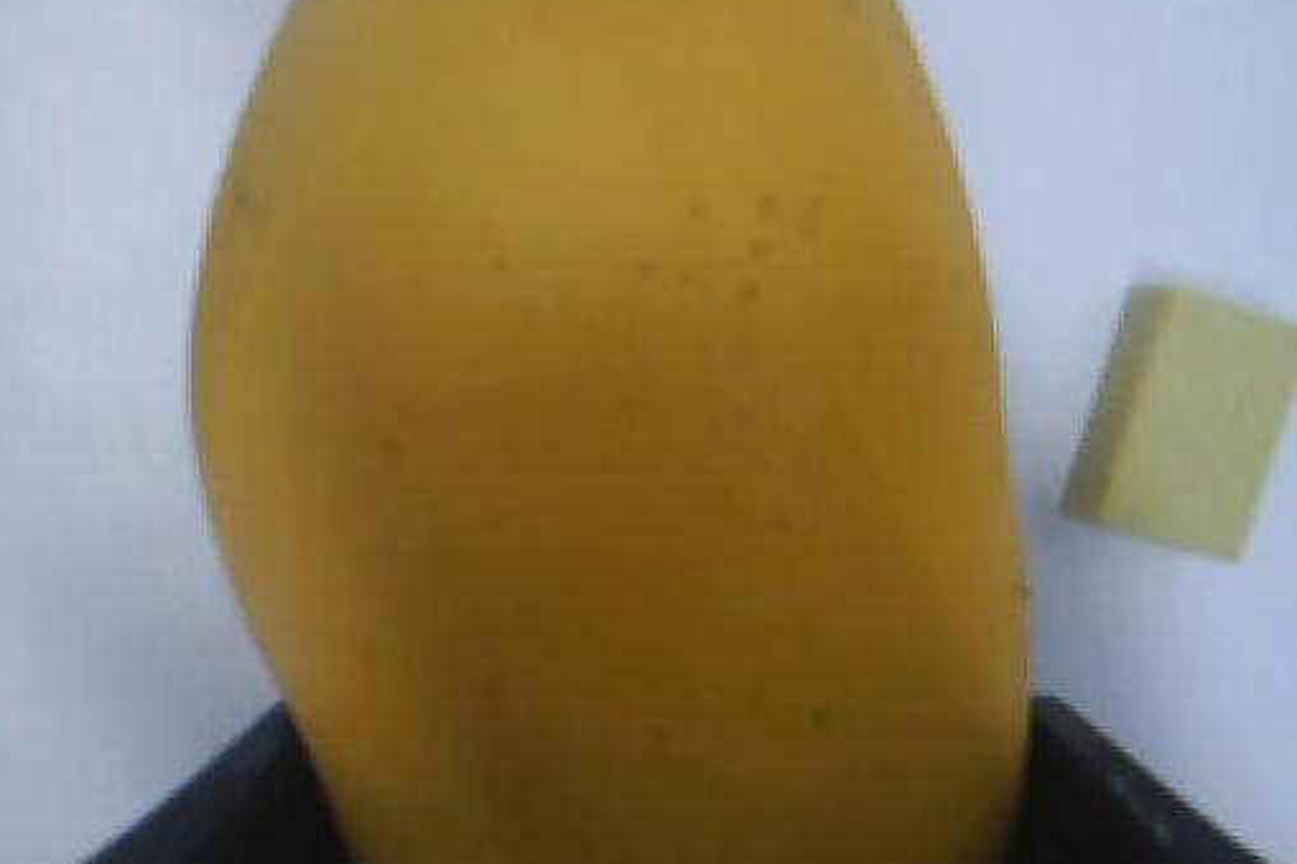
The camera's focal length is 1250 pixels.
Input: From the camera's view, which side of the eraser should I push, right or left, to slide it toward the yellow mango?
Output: right
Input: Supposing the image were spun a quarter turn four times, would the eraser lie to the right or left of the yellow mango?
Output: right
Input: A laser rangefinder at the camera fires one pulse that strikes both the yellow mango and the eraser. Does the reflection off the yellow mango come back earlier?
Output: yes
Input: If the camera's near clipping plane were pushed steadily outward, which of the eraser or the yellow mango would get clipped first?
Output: the yellow mango
